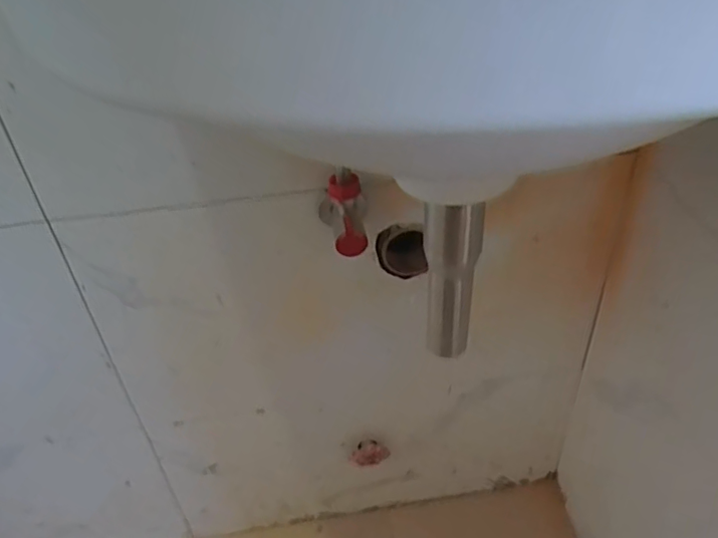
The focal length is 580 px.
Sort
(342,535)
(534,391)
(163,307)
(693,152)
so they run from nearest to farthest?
(693,152)
(163,307)
(534,391)
(342,535)

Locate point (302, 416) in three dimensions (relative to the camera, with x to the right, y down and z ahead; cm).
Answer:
(-7.1, 18.7, 73.8)

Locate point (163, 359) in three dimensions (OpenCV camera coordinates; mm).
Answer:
(-220, 102, 653)

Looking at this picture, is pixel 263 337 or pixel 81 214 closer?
pixel 81 214

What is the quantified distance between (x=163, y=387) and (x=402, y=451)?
1.101ft

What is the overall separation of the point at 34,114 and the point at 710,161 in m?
0.535

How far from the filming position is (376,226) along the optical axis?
57.6cm

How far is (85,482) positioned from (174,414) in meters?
0.179

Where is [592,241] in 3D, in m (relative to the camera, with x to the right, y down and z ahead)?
(0.248, -0.029, 0.611)

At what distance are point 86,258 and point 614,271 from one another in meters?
0.549

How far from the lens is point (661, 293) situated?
0.545m

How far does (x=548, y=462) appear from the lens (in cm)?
87.0

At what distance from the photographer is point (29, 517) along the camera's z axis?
2.586ft

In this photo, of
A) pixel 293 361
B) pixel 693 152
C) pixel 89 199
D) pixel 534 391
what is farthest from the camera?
pixel 534 391

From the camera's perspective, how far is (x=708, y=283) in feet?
1.571

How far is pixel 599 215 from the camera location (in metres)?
0.587

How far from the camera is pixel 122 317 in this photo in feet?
1.993

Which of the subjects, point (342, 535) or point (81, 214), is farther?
point (342, 535)

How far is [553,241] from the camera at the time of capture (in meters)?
0.607

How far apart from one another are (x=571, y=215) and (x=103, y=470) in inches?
25.49

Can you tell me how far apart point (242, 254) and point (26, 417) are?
36.1 cm

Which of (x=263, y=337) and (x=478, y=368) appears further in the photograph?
(x=478, y=368)

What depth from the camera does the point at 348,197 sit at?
0.508 m
